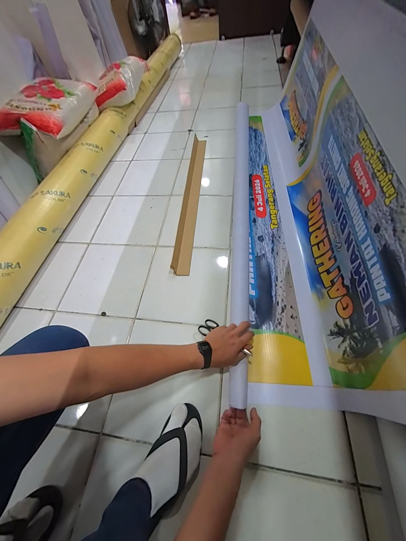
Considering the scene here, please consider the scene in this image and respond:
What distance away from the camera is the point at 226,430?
430mm

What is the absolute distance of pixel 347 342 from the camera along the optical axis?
0.51 metres

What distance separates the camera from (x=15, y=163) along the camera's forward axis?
0.97 metres

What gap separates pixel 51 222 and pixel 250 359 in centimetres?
90.0

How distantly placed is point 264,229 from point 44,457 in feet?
3.15

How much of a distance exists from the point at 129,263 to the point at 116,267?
0.169 feet

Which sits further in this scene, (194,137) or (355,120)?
(194,137)

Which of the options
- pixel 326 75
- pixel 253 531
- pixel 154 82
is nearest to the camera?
pixel 253 531

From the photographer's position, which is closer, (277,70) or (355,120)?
(355,120)

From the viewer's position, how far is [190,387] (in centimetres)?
52.8

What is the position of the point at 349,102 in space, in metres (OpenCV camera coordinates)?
(0.380, -0.435, 0.497)

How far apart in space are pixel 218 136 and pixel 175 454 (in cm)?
149.6

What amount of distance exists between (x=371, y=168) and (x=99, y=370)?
62.6 cm

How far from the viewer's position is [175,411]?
48.9cm

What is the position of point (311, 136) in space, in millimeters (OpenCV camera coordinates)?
(447, -555, 792)

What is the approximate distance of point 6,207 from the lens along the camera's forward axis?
828mm

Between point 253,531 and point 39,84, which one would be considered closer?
point 253,531

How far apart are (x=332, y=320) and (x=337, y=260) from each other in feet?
0.58

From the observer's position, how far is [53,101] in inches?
33.78

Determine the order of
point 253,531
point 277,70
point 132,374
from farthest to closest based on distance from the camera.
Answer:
1. point 277,70
2. point 253,531
3. point 132,374

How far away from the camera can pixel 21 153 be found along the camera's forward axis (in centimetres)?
93.7

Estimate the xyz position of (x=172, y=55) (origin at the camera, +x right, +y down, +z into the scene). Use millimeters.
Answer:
(-280, -1967, 1751)

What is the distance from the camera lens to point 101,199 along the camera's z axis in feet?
3.24
